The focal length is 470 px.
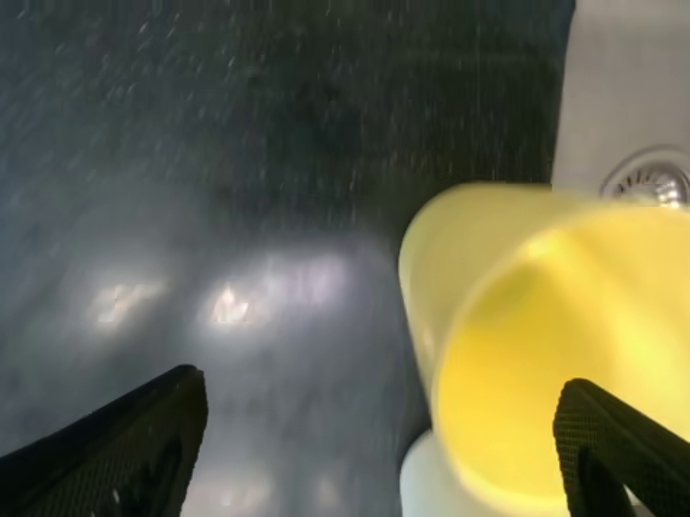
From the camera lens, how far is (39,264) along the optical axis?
0.503 ft

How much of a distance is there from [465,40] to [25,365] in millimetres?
187

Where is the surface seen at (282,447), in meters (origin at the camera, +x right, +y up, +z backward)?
(-0.026, -0.078, -0.192)

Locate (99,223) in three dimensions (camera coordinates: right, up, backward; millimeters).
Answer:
(-79, 11, -153)

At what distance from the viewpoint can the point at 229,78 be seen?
14.6cm

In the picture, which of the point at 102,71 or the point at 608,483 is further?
the point at 102,71

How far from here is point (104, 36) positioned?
0.138m

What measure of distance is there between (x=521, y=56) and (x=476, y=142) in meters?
0.032

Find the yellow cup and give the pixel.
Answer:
(584, 345)

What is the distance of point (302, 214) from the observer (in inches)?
6.43

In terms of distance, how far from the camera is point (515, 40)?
0.515 ft

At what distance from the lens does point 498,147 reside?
167mm

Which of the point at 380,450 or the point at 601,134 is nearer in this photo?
the point at 601,134

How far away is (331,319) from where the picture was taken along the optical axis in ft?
0.580

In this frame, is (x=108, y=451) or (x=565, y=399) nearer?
(x=108, y=451)

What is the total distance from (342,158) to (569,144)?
8.9cm

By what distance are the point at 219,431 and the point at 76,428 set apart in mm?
124

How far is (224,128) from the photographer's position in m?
0.151
